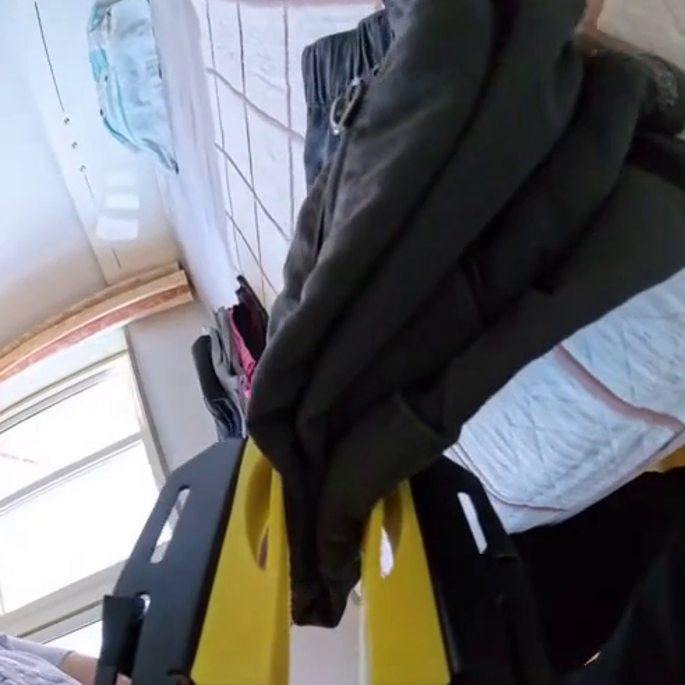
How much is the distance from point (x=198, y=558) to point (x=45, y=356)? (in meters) 3.02 metres
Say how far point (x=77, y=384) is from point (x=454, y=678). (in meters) 3.27 metres
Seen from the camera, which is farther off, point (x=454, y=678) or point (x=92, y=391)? Point (x=92, y=391)
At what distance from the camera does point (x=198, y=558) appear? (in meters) 0.07 metres
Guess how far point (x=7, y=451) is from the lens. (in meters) 2.26 metres
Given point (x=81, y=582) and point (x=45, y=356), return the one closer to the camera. Point (x=81, y=582)
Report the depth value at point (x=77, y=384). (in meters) 2.60 metres
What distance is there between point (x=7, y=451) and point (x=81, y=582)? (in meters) 1.35 metres
